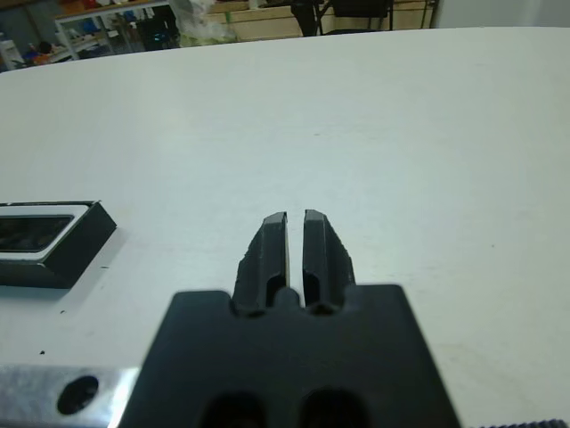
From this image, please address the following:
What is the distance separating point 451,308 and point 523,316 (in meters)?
0.027

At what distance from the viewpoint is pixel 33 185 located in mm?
224

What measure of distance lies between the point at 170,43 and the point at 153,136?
11.328 ft

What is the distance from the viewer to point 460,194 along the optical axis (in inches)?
6.39

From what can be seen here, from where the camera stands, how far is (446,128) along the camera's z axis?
0.220 m

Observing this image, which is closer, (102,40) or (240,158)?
(240,158)

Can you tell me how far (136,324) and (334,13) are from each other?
2333mm

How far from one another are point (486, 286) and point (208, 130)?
256 millimetres

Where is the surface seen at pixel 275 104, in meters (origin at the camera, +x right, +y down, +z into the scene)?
(-0.021, -0.138, 0.294)

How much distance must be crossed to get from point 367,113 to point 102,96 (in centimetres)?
38.6

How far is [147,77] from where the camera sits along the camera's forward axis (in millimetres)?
433

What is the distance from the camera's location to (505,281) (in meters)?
0.119

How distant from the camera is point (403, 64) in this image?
1.144ft

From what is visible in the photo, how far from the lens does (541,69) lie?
0.300 m

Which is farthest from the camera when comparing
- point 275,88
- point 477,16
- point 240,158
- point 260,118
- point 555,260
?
point 477,16

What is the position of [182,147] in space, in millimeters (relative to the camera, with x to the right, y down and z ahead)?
(-103, -75, 243)

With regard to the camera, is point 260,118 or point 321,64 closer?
point 260,118

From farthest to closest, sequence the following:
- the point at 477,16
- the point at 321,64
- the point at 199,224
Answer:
1. the point at 477,16
2. the point at 321,64
3. the point at 199,224

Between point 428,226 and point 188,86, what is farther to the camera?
point 188,86

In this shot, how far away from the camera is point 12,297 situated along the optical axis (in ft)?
0.454

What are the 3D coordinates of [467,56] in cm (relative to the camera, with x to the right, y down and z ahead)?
(23.4, -23.3, 35.3)

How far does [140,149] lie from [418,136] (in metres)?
0.248

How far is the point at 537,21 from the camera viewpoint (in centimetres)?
150.3
